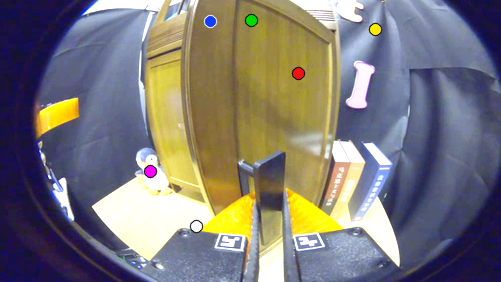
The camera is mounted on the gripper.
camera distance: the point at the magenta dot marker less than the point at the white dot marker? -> No.
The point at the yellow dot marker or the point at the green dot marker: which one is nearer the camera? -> The point at the green dot marker.
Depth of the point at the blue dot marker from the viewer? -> 3.1 inches.
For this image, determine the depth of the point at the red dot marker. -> 6.9 inches.
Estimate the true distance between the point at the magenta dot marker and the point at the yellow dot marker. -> 57.3 inches.
